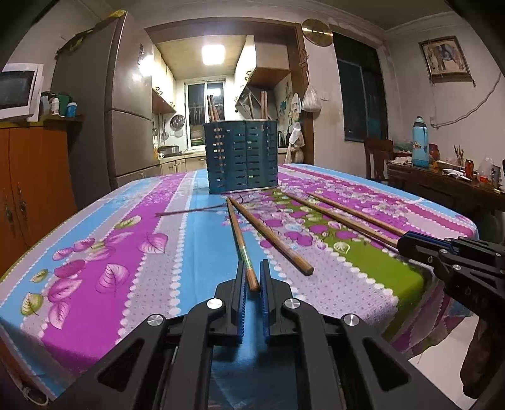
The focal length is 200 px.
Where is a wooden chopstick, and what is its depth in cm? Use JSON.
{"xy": [304, 266], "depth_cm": 13.8}
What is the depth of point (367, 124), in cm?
172.3
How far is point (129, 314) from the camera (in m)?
0.096
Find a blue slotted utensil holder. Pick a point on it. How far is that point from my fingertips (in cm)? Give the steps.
Where the fingertips would meet: at (251, 265), depth ≈ 13.1 cm
Blue slotted utensil holder: at (240, 148), depth ≈ 34.9 cm
Forward = object depth - fingertip depth = 34.9 - 13.1 = 21.8 cm
Right of the fingertips ≈ -2.0 cm
Down from the fingertips ≈ -15.8 cm
Distance = sqrt(forward^2 + right^2 + down^2) = sqrt(21.8^2 + (-2.0)^2 + (-15.8)^2) = 27.0 cm
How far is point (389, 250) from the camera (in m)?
0.149
